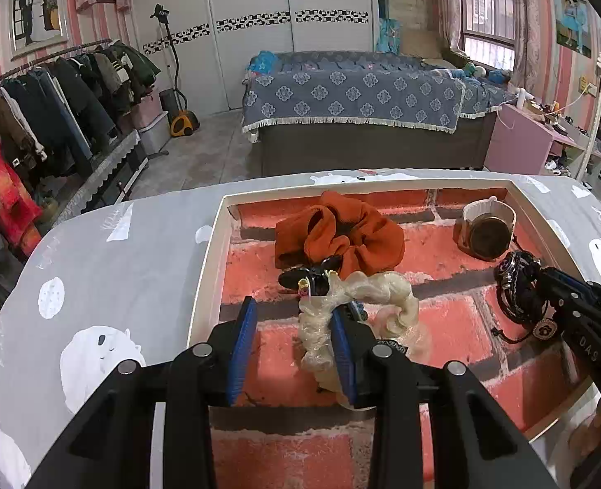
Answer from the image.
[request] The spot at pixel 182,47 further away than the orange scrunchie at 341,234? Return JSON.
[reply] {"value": true}
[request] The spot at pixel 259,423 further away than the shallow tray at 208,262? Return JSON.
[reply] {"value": false}
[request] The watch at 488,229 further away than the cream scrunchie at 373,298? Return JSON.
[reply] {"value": true}
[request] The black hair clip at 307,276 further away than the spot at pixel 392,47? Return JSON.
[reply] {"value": false}
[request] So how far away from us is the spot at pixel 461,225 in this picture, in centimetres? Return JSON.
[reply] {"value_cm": 22.3}
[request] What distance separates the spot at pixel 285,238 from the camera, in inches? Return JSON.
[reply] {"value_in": 7.1}
